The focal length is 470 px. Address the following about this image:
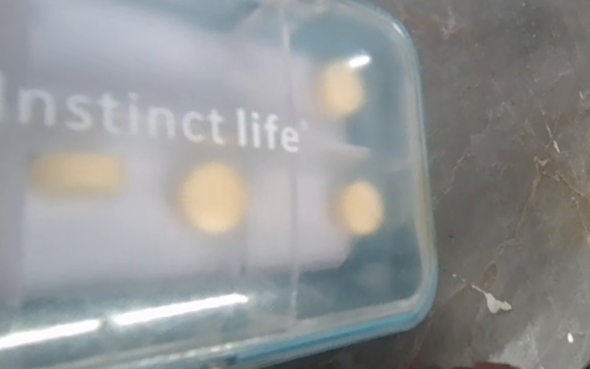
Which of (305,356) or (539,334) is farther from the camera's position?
(539,334)

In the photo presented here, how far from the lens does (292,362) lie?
10.2 cm

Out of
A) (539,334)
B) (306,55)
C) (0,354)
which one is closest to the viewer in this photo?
(0,354)

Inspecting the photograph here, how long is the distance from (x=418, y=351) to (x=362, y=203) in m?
0.045

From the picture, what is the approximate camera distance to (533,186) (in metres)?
0.172

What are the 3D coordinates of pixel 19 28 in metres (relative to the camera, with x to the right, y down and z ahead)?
(-0.036, -0.020, 0.076)

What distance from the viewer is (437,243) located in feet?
0.440

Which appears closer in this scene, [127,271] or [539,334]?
[127,271]

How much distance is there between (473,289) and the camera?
5.53 inches

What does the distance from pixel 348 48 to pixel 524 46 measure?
0.397 feet

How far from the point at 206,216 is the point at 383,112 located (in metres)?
0.047

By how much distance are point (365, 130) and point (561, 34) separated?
16.6 cm

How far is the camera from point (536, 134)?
7.14 inches

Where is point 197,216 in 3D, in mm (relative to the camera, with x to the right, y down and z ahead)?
(-15, 5, 89)

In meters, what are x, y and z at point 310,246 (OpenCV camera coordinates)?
(0.004, 0.012, 0.096)

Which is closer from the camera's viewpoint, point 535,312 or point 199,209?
point 199,209

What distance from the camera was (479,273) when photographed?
144 millimetres

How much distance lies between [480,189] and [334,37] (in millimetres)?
79

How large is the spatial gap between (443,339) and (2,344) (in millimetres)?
99

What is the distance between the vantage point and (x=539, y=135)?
18.2 centimetres

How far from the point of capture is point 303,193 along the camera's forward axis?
0.100 m

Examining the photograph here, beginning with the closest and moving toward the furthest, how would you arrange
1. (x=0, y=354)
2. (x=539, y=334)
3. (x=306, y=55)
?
1. (x=0, y=354)
2. (x=306, y=55)
3. (x=539, y=334)

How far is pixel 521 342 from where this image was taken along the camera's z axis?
15.1 centimetres
